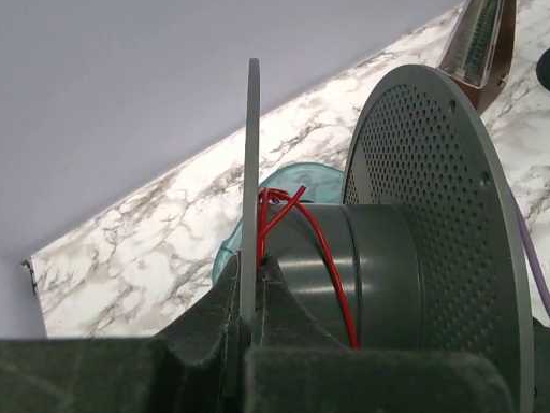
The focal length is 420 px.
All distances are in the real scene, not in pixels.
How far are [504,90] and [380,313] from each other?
66.9cm

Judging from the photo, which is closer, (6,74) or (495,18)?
(6,74)

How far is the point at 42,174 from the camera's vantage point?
66.2 centimetres

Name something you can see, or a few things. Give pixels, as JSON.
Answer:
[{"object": "red cable", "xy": [338, 280]}]

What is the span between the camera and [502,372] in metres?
0.110

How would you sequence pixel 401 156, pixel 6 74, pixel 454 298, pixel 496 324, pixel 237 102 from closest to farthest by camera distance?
pixel 496 324
pixel 454 298
pixel 401 156
pixel 6 74
pixel 237 102

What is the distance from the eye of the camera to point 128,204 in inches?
30.31

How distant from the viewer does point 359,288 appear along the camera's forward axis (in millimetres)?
157

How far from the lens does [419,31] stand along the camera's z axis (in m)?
0.780

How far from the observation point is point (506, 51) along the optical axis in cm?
61.7

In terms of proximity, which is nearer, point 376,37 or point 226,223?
point 226,223

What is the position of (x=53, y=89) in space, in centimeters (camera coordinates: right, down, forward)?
(-29.7, -15.6, 55.8)

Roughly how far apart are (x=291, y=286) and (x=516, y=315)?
75mm

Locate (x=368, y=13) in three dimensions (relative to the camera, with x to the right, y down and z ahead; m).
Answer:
(0.159, -0.326, 0.710)

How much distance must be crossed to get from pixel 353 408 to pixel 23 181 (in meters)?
0.744

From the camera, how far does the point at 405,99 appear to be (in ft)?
0.569

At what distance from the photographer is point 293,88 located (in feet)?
2.529

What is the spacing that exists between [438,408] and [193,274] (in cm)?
67.0
